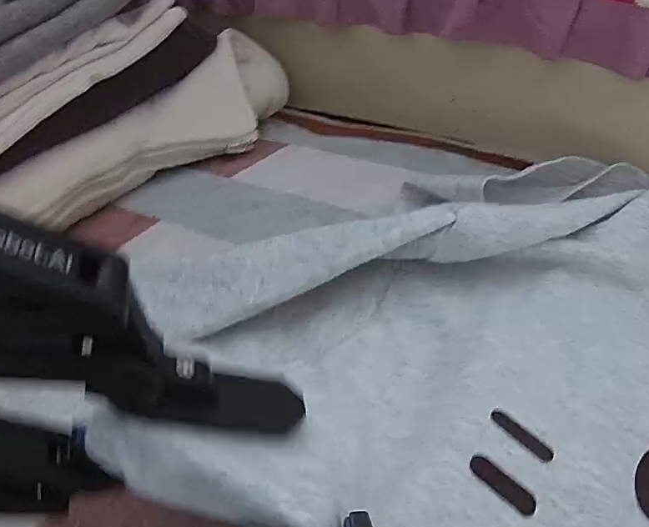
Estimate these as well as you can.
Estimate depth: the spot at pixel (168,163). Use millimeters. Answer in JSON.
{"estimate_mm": 454}
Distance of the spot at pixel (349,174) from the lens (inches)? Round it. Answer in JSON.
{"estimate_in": 17}
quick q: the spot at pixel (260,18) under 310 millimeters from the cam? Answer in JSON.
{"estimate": false}
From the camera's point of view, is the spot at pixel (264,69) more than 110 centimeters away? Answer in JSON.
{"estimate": false}
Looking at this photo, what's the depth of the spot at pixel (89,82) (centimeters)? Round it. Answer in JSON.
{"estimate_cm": 38}
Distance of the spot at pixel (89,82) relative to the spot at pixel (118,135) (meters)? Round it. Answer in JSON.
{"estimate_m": 0.05}
